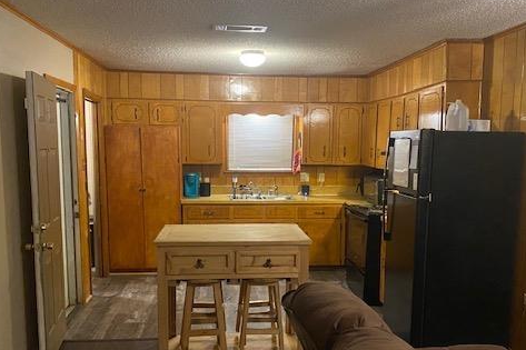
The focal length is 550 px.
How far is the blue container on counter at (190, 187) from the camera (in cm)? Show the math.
Edge pixels: (192, 172), (191, 198)
Actual size ≈ 31.4 cm
Apparent size = √((192 − 191)² + (198 − 172)²) = 26 px
Depth = focal length × actual size ÷ apparent size = 550 × 31.4 ÷ 26 = 664.2 cm
